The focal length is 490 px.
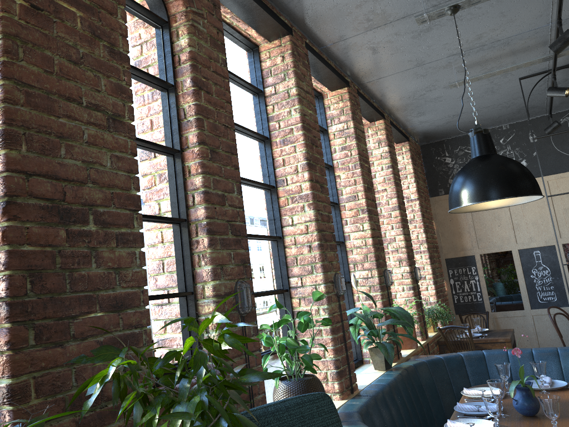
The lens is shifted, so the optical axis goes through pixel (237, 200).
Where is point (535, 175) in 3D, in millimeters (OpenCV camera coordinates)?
(3864, -331, 6364)

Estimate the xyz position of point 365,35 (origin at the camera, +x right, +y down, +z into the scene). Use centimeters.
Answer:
(97, -126, 373)

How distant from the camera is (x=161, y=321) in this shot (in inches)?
75.3

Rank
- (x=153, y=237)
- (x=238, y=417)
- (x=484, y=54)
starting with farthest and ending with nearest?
1. (x=484, y=54)
2. (x=153, y=237)
3. (x=238, y=417)

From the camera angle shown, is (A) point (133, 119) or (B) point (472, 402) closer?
(A) point (133, 119)

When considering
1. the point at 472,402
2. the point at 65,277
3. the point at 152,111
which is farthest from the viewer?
the point at 472,402

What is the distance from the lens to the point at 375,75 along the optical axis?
451 centimetres

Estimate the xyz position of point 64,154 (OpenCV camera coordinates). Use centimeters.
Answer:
(-52, -14, 147)

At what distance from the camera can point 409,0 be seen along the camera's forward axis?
10.9 ft

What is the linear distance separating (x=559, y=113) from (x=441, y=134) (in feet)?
4.65

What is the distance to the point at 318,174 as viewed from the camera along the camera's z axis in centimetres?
333

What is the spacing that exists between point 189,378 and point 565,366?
370 centimetres

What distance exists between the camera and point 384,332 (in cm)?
360

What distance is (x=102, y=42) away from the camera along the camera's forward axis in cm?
172

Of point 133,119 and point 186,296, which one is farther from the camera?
point 186,296

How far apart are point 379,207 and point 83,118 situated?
14.1 feet

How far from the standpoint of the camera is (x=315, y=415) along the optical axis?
1.90 m

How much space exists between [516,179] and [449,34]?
1633mm

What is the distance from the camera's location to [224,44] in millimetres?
2498

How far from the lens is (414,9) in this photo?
345cm

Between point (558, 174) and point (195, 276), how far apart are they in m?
5.97

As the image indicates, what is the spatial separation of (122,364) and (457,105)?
18.0ft

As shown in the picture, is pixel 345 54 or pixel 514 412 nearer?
pixel 514 412
